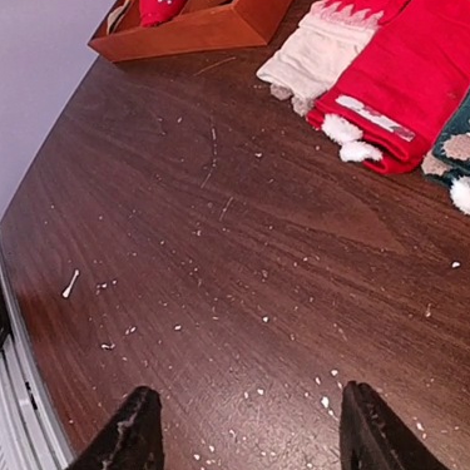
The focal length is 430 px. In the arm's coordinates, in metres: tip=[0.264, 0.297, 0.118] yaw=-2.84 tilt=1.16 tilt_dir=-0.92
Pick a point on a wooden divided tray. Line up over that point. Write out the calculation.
Wooden divided tray: at (208, 24)
Where the gripper would land: (403, 412)
Gap right in the picture ≈ -0.093 m
Gap up in the picture ≈ 0.321 m
Picture right, in the arm's axes = (cos(yaw), sin(yaw)) = (cos(-2.84), sin(-2.84)) = (-0.955, -0.297)
Picture up, in the arm's axes = (-sin(yaw), cos(yaw)) = (0.297, -0.955)
Move = gap right · picture right + gap up · picture up = -0.093 · (-0.955, -0.297) + 0.321 · (0.297, -0.955) = (0.184, -0.279) m
Goal = tip + move = (0.264, 0.297) + (0.184, -0.279) = (0.448, 0.018) m
Distance to move = √(0.184² + (-0.279)²) = 0.334 m
Lined up already (within 0.02 m)? 0.334 ≥ 0.02, so no
